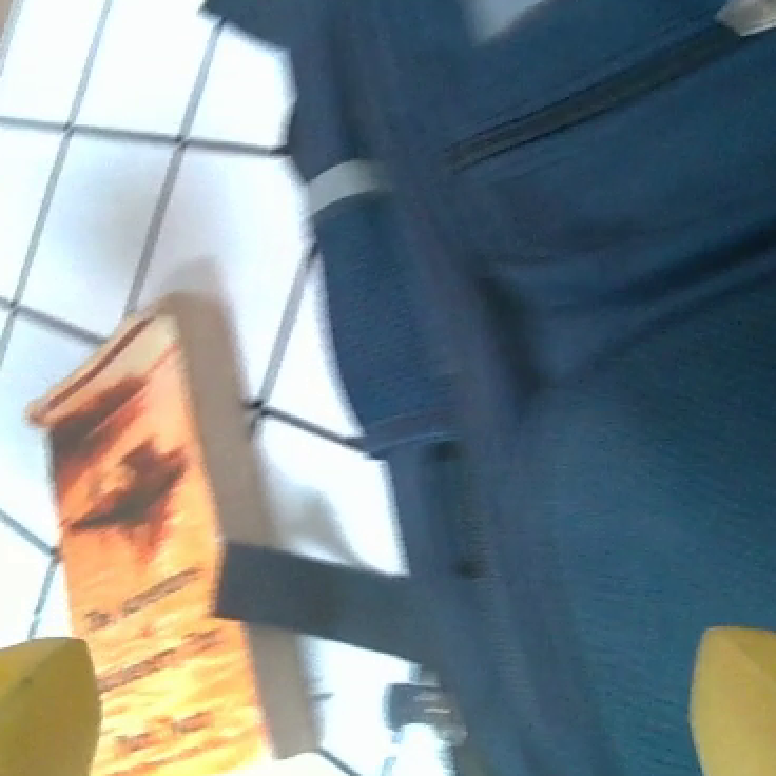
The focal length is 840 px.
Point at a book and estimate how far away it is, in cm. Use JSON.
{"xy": [203, 699], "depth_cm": 28.3}
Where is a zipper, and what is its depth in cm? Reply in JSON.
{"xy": [766, 7], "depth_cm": 16.9}
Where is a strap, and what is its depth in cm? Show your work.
Location: (270, 587)
Edges: (320, 636), (336, 566)
Apparent size = √((336 − 320)² + (636 − 566)²) = 72 px
Physical size ≈ 2.3 cm
Depth = focal length × physical size ÷ apparent size = 840 × 2.3 ÷ 72 = 26.8 cm
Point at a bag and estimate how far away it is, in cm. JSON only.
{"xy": [673, 150], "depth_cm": 17.3}
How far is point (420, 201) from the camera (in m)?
0.212
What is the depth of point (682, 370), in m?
0.160
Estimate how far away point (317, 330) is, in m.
0.312
